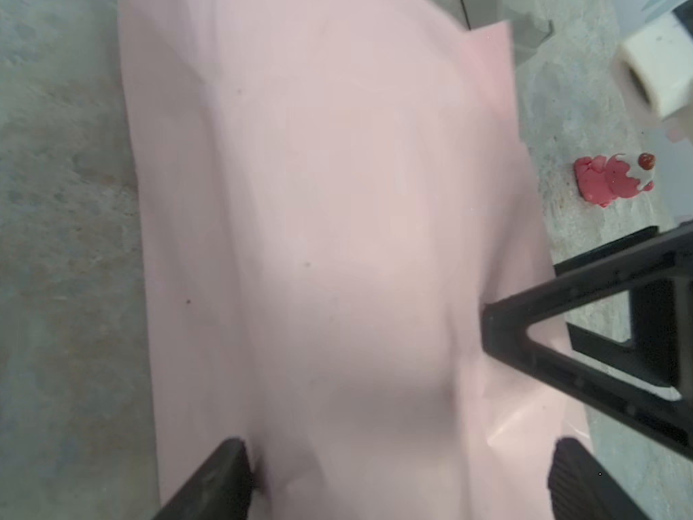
[INFO] side offset from the jaws to the wrapping paper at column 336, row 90 (centimetres): left by 1.9
[INFO] hand-cam up/down offset from the gripper axis to the wrapping paper (centimetres): up by 5.6
